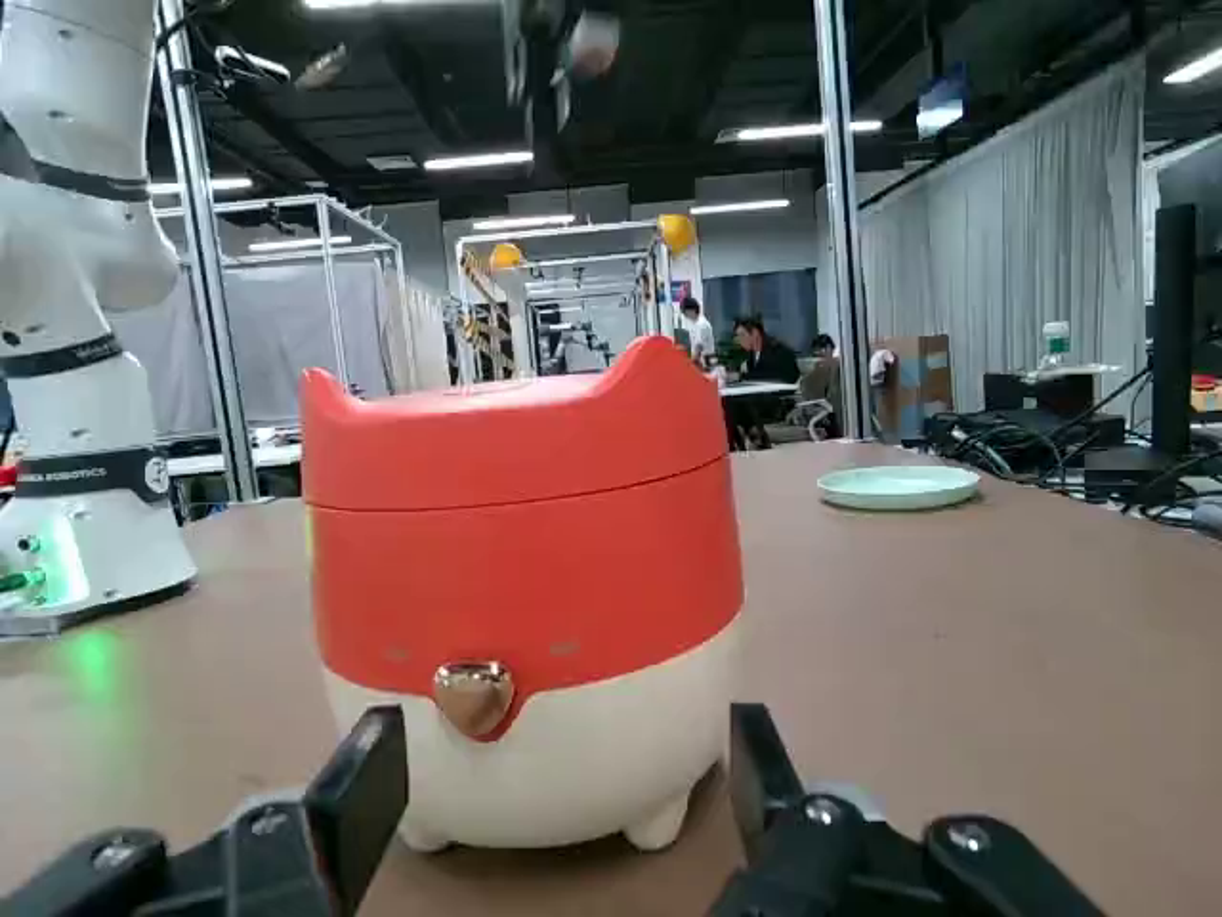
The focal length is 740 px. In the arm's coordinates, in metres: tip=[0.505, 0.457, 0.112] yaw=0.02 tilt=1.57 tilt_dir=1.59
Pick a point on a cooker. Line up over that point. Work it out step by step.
Cooker: at (575, 595)
Spot straight below the gripper: below the picture
Gap right in the picture ≈ -0.004 m
Gap up in the picture ≈ 0.084 m
Picture right, in the arm's axes = (cos(yaw), sin(yaw)) = (cos(0.02), sin(0.02)) = (1.000, 0.020)
Picture up, in the arm's axes = (-sin(yaw), cos(yaw)) = (-0.020, 1.000)
Move = gap right × picture right + gap up × picture up = -0.004 × (1.000, 0.020) + 0.084 × (-0.020, 1.000) = (-0.006, 0.084) m
Target = tip + move = (0.505, 0.457) + (-0.006, 0.084) = (0.499, 0.541) m
Distance to move = √((-0.006)² + 0.084²) = 0.084 m
Lined up before the move (within 0.02 m)? 0.084 ≥ 0.02, so no
